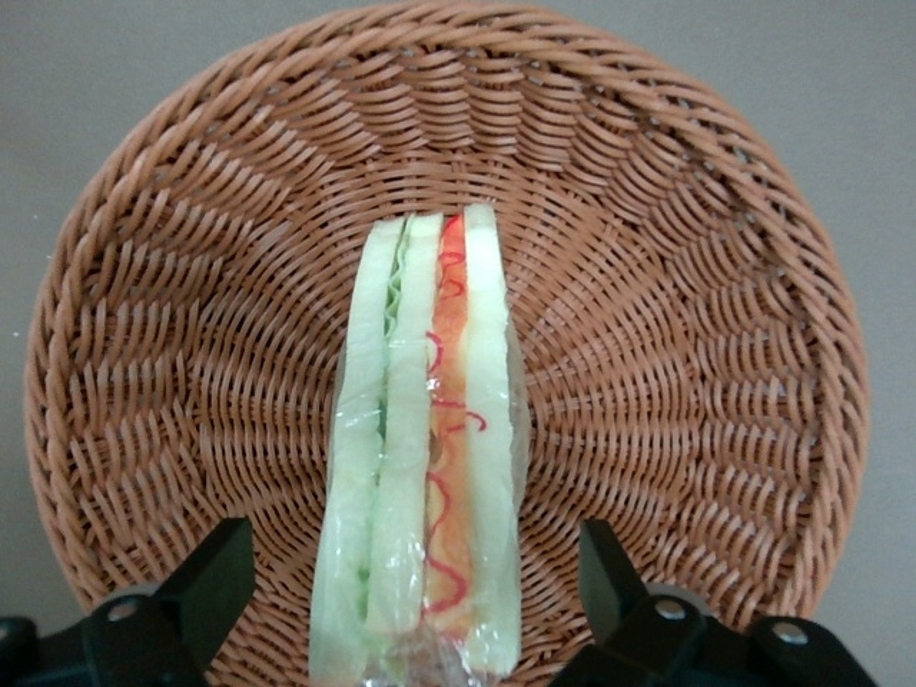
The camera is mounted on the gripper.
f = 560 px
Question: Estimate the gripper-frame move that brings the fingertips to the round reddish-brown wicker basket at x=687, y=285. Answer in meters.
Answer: 0.103 meters to the right; 0.068 meters up; 0.070 meters forward

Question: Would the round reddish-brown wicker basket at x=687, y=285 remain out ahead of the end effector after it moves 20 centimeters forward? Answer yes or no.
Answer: no

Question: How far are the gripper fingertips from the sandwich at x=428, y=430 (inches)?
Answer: around 1.4 inches

